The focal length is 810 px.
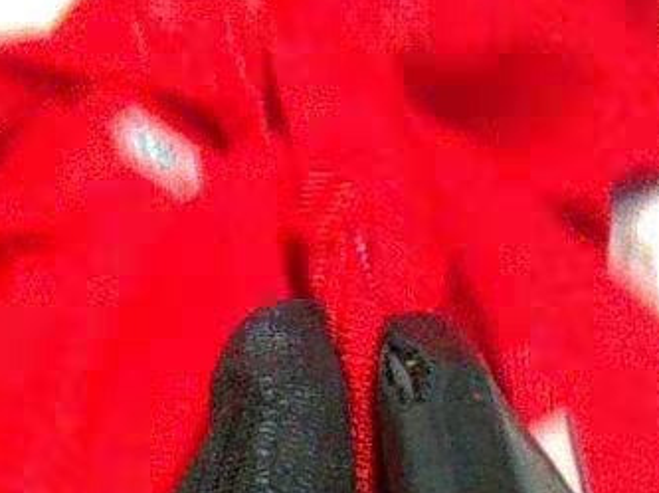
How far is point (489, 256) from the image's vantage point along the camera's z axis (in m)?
0.114

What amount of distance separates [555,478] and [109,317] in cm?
8.0

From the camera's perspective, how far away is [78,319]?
0.129 meters

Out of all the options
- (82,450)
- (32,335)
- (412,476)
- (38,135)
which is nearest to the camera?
(412,476)

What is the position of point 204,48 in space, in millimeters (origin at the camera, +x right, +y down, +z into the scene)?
(-26, -40, 164)

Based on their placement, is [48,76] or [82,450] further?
[48,76]

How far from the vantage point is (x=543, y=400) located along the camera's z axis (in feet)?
0.330

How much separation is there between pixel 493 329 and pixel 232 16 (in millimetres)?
93

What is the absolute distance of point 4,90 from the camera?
0.602ft

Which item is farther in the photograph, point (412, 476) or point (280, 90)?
point (280, 90)

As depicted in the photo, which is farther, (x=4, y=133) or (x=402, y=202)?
(x=4, y=133)

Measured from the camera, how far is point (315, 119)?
13.4cm

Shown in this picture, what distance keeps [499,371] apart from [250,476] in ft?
0.157

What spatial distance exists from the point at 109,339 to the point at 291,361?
57mm

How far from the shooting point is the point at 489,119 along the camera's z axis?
0.506ft

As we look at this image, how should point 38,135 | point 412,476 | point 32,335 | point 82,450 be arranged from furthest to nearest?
point 38,135
point 32,335
point 82,450
point 412,476

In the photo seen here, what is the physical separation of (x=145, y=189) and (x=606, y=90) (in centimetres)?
8.9

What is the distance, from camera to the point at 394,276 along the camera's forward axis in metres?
0.104

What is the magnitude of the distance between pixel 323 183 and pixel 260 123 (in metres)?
0.030

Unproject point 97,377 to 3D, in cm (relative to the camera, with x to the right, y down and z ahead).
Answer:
(-3.4, 1.9, 11.6)

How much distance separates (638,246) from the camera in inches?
5.77

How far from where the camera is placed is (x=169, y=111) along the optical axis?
0.530ft

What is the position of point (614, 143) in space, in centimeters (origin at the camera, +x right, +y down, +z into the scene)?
(5.2, -1.9, 15.1)
